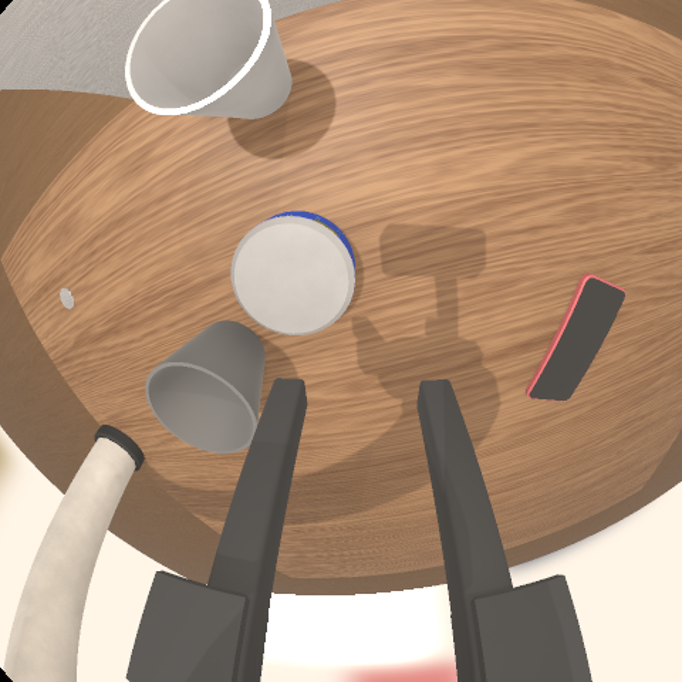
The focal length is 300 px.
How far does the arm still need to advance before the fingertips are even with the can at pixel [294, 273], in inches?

3.7 inches

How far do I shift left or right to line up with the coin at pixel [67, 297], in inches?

left: 12.8 inches

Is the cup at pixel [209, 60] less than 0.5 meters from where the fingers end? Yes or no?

yes

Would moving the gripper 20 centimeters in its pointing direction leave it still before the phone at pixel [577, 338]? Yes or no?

no

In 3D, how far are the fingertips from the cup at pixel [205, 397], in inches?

7.6 inches

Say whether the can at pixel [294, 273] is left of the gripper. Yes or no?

yes

